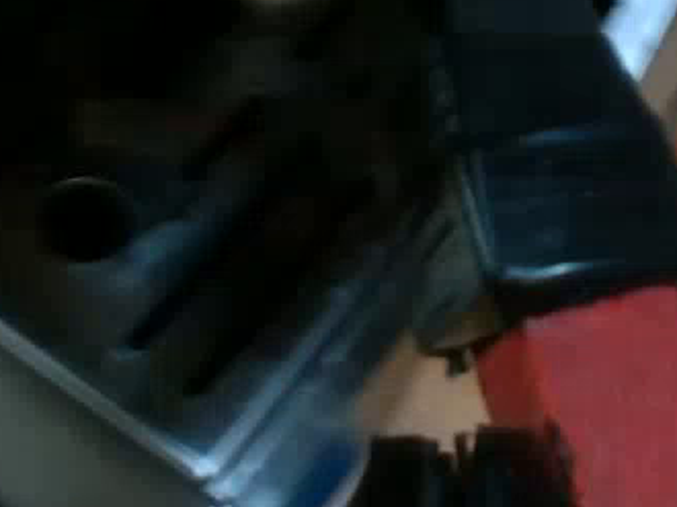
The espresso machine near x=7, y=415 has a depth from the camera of 0.246 m.
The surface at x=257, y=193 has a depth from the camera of 0.274 m.
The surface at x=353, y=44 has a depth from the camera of 0.296 m.
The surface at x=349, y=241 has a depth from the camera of 0.274 m.
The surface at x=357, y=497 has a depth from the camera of 0.103 m.
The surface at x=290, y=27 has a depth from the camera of 0.294 m.
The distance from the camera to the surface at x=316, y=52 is 0.293 m.
